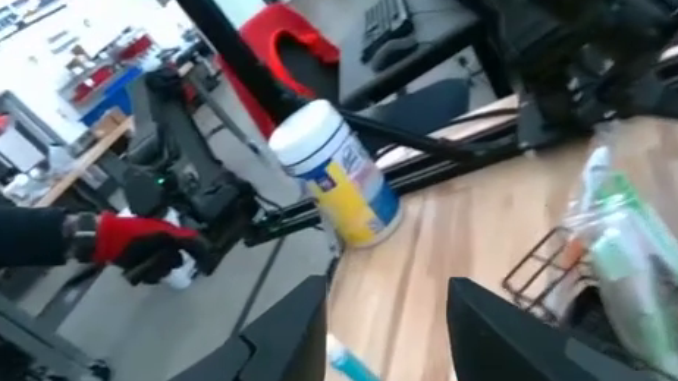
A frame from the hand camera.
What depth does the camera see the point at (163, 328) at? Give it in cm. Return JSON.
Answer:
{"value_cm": 274.9}
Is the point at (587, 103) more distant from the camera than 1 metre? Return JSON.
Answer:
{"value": false}
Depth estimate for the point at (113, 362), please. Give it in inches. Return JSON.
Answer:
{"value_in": 110.2}
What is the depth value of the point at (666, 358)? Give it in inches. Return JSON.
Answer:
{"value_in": 10.6}
